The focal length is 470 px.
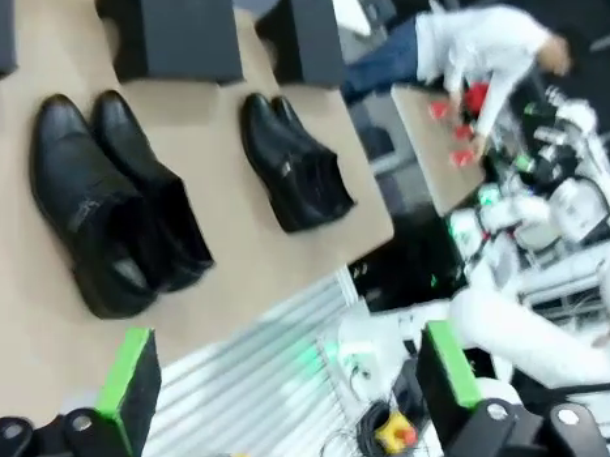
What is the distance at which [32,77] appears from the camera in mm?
493

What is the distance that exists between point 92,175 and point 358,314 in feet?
2.744

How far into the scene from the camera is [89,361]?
468 mm

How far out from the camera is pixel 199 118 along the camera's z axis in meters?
0.731

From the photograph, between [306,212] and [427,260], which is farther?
[427,260]

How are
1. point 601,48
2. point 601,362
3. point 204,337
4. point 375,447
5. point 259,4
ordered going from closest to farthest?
point 204,337 → point 601,362 → point 375,447 → point 259,4 → point 601,48

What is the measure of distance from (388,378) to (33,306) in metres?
0.840

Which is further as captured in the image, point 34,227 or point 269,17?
point 269,17

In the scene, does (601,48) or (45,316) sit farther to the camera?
(601,48)

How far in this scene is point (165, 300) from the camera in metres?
0.579

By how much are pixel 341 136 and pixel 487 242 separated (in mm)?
1558

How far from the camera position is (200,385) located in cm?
75.0

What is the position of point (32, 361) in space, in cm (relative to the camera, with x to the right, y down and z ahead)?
(-27.6, 13.9, 41.4)

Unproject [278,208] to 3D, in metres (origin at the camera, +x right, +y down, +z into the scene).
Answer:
(-0.045, -0.035, 0.811)

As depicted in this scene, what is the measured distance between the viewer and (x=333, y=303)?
3.683 feet

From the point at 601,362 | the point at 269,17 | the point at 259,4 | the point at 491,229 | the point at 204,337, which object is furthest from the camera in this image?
the point at 491,229

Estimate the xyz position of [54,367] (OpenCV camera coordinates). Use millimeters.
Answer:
(-260, 148, 433)

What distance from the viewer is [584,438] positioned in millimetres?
84

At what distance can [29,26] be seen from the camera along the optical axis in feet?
1.648

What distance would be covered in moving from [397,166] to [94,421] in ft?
6.537

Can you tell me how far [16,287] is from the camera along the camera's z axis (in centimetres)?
42.2

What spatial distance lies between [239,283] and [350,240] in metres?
0.371

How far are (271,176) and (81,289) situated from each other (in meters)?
0.399
